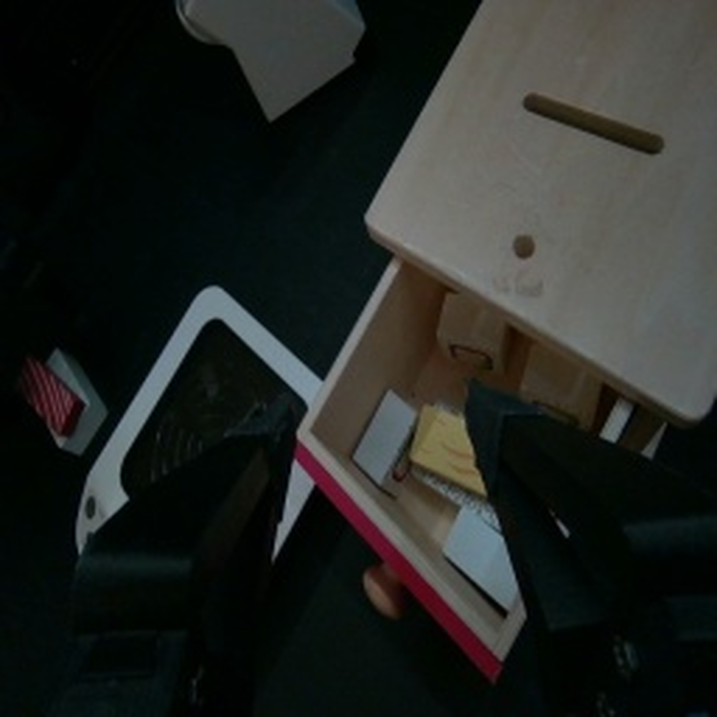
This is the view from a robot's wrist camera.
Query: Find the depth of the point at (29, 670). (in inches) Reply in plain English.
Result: Depth: 14.1 inches.
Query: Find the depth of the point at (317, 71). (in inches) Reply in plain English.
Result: Depth: 16.9 inches.
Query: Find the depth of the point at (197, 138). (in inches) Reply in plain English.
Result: Depth: 19.4 inches.
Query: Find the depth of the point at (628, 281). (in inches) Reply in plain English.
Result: Depth: 7.1 inches.
